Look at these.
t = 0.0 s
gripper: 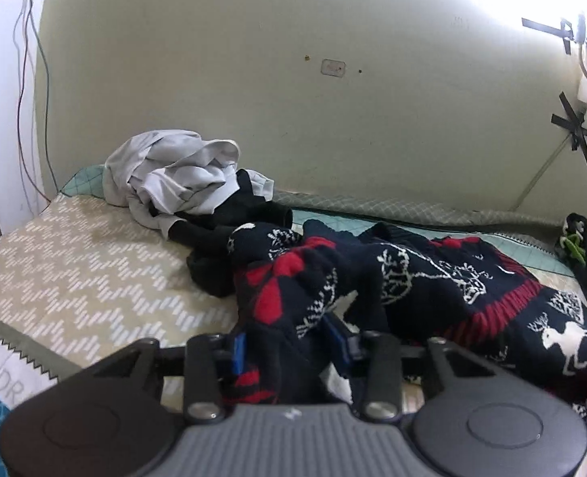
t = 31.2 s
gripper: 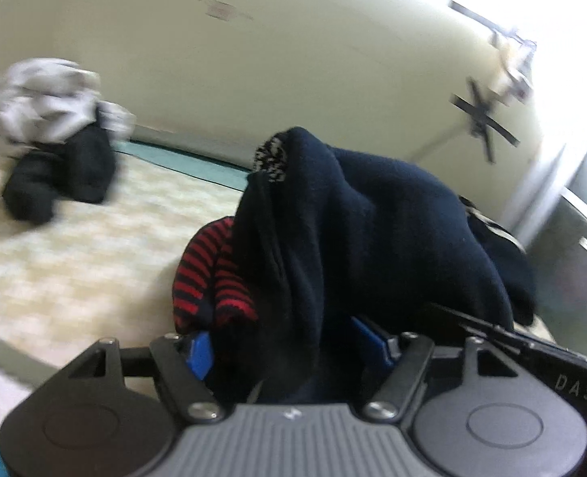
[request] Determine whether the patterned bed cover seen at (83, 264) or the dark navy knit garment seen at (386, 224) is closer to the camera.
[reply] It's the dark navy knit garment.
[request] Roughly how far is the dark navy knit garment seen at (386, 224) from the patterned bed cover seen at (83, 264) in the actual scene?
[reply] Close to 201 mm.
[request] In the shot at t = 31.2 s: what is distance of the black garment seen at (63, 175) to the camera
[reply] Roughly 214 mm from the viewpoint.
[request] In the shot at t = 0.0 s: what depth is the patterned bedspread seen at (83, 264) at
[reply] 259 mm, roughly.
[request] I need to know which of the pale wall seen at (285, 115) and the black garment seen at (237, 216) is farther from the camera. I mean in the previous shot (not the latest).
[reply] The pale wall is further.
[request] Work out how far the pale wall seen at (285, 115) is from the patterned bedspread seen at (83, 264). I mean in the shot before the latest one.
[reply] About 349 mm, straight-line.
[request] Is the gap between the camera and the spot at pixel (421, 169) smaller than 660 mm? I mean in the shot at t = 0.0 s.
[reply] Yes.
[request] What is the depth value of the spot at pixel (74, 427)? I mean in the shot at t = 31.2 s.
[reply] Looks like 42 mm.
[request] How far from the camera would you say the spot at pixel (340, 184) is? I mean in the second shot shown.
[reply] It's about 140 mm away.
